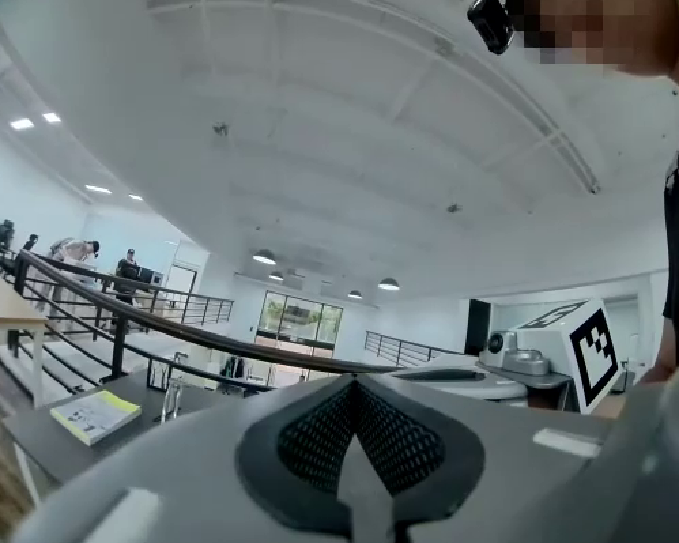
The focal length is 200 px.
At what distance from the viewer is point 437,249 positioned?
17.220 feet

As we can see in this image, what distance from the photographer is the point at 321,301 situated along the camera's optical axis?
8590mm

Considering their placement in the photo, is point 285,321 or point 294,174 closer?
point 294,174

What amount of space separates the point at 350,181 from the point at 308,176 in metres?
0.815

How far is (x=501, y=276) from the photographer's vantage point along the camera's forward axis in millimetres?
3281

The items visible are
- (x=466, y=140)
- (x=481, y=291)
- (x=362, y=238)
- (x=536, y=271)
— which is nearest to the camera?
(x=466, y=140)

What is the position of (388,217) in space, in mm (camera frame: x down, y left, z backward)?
(-1226, -1085, -4427)

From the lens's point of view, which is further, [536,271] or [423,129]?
[536,271]

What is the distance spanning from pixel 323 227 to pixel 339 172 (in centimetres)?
208.6

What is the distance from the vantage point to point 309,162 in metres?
3.353

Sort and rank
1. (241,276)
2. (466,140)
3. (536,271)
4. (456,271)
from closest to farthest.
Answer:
1. (466,140)
2. (536,271)
3. (456,271)
4. (241,276)

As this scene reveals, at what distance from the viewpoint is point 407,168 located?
2.974 metres

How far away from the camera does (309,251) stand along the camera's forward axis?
6804mm

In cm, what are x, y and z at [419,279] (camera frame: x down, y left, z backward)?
(23.6, -237.0, -578.4)

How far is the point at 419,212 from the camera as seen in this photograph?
3.991 m

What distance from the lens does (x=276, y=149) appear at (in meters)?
3.142

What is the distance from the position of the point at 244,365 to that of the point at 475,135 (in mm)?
9913

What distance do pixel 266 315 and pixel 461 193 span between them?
25.246 ft

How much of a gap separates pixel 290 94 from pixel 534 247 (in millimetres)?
4433

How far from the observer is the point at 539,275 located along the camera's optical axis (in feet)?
8.372

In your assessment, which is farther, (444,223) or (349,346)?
(349,346)

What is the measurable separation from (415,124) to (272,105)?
1913 mm

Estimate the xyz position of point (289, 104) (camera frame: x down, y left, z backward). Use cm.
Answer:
(-220.8, 69.2, -226.6)
